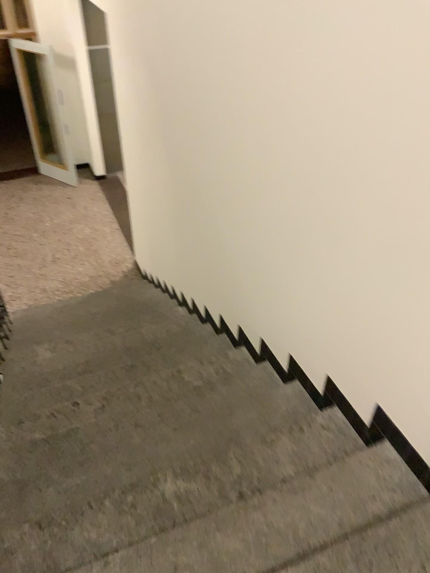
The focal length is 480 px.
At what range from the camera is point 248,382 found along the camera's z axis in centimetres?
264

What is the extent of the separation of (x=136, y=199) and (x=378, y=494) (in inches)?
155

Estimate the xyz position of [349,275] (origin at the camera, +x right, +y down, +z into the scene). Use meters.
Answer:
(0.52, -0.02, 1.83)

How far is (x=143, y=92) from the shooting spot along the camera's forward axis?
3.81m

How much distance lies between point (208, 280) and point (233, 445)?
1525mm

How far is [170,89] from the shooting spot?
318 centimetres

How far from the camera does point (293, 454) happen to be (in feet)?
6.36

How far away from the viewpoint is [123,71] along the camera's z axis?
4.23 meters

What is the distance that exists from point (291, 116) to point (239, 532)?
5.10ft

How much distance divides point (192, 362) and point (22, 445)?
1095 millimetres

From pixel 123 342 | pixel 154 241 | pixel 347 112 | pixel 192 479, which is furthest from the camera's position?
pixel 154 241

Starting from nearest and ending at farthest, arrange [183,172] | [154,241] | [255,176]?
[255,176], [183,172], [154,241]

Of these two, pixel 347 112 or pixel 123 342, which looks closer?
pixel 347 112

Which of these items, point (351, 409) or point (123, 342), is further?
point (123, 342)

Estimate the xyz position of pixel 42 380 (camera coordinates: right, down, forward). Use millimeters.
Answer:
(-1147, 670, 3193)

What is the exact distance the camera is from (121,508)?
1793 mm

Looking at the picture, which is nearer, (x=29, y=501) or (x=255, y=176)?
(x=29, y=501)

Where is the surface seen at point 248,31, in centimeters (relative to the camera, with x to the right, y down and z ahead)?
(15, -109, 208)

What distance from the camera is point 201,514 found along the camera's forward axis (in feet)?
5.52

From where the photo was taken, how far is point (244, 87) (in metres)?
2.24

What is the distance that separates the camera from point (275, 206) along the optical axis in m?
2.24

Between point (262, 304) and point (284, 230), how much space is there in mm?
565

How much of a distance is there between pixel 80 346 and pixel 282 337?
6.09ft
